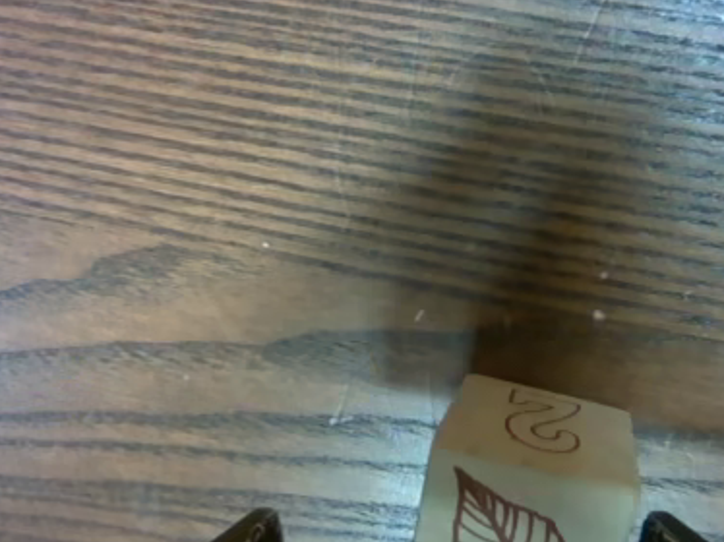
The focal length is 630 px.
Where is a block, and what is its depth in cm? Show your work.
Location: (529, 500)
Edge pixels: (425, 486), (627, 536)
Span in pixels = √((627 - 425)² + (536 - 486)²) = 208 px
Real span ≈ 3.0 cm
Distance = focal length × real span / span in pixels = 630 × 3.0 / 208 = 9.1 cm
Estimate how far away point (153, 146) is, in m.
0.120
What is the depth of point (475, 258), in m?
0.113
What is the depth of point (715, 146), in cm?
10.1
